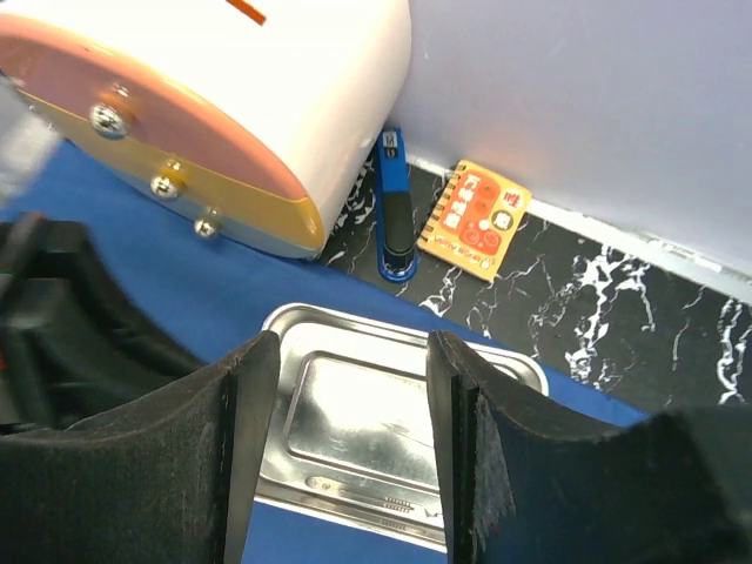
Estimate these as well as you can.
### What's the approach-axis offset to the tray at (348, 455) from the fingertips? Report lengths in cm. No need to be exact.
The tray is 6 centimetres ahead.

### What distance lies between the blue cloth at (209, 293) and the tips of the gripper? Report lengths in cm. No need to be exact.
I estimate 33 centimetres.

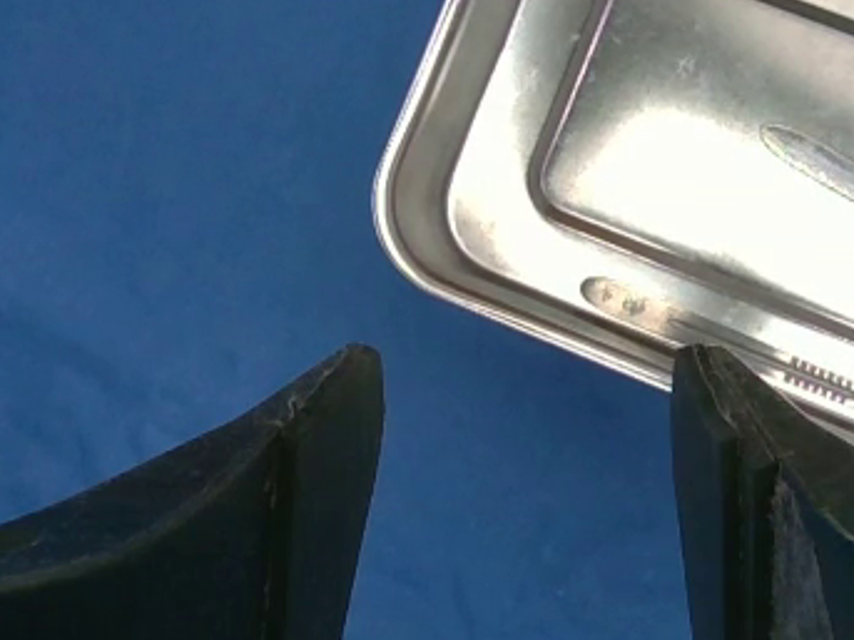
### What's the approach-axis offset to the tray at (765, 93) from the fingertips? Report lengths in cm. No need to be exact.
The tray is 16 centimetres ahead.

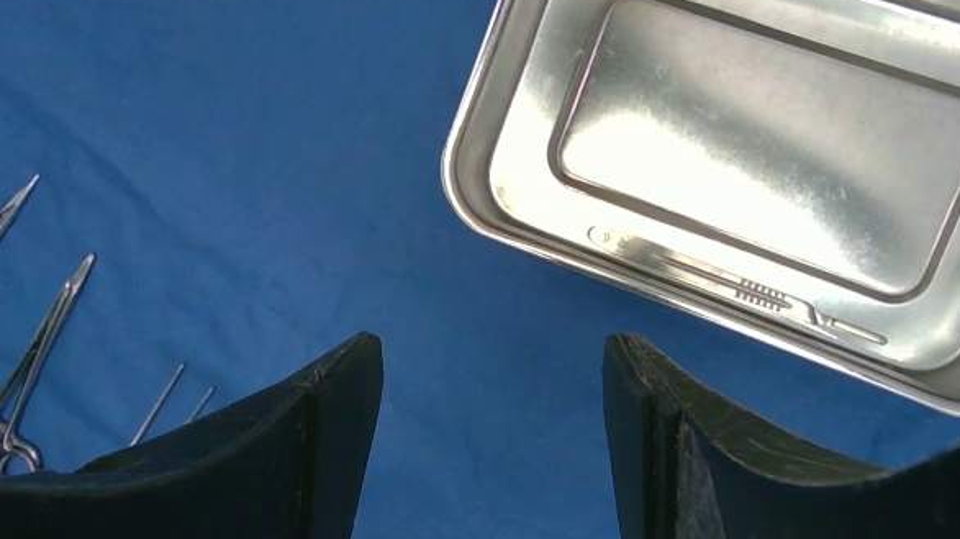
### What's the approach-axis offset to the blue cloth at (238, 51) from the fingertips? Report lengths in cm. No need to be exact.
The blue cloth is 21 centimetres ahead.

